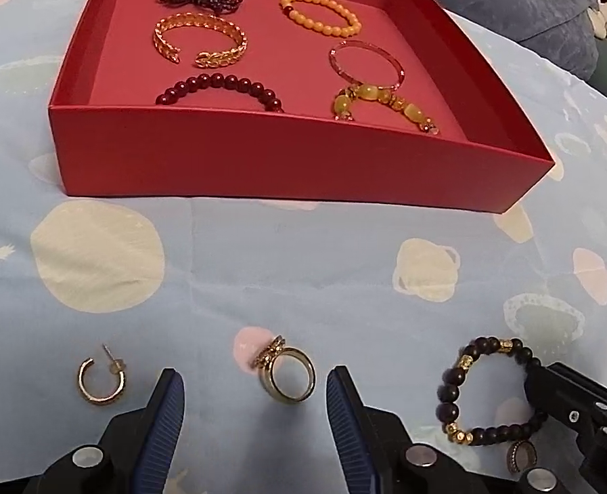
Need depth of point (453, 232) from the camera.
21.1 centimetres
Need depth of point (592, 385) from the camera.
15.8 centimetres
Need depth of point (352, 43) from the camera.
28.3 centimetres
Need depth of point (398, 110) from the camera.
25.2 centimetres
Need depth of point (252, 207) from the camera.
17.8 centimetres
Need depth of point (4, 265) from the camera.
12.9 centimetres
